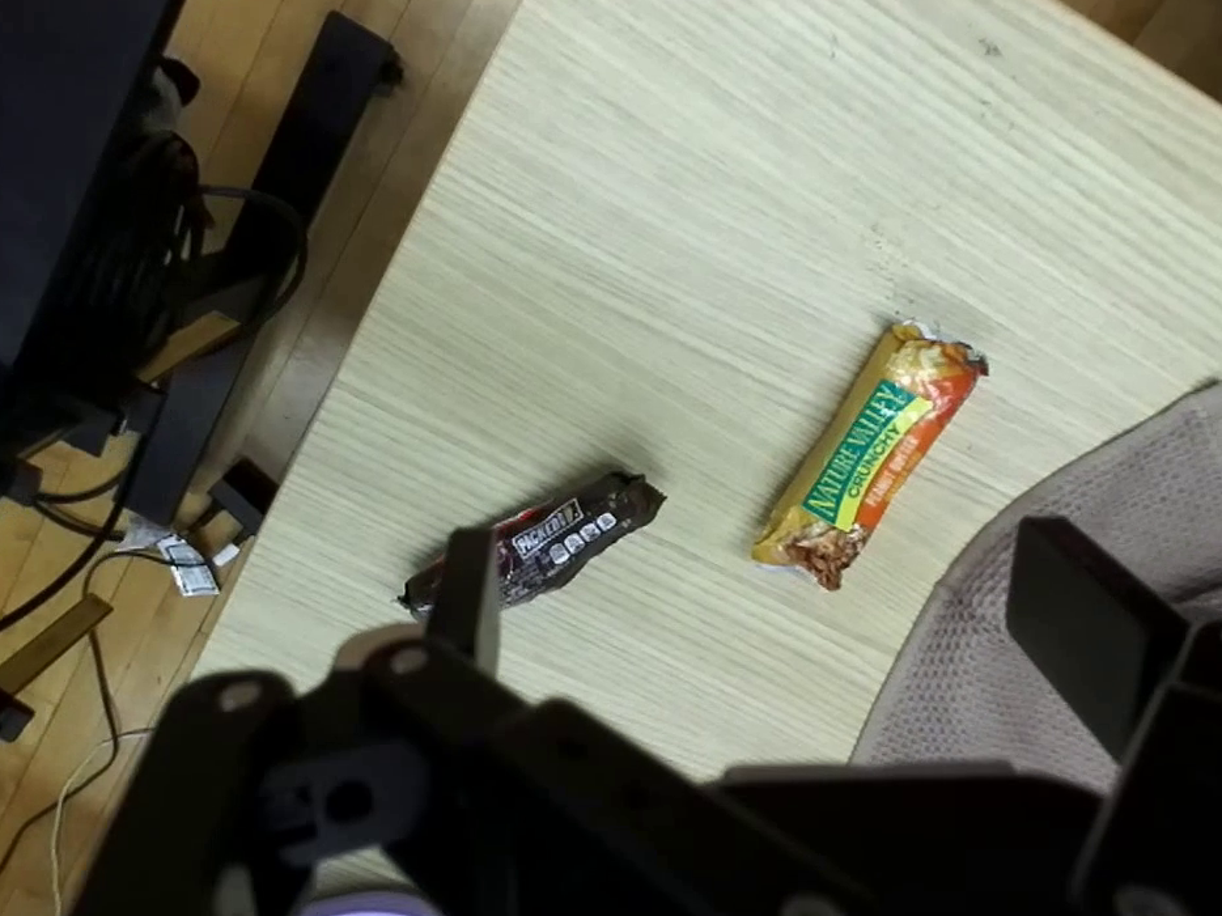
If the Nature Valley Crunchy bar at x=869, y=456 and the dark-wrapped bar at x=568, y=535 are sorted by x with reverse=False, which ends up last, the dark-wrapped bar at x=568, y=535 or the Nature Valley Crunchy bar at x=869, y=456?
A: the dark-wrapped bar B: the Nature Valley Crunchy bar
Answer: B
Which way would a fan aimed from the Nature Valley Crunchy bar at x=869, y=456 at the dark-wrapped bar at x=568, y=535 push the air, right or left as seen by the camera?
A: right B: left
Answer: B
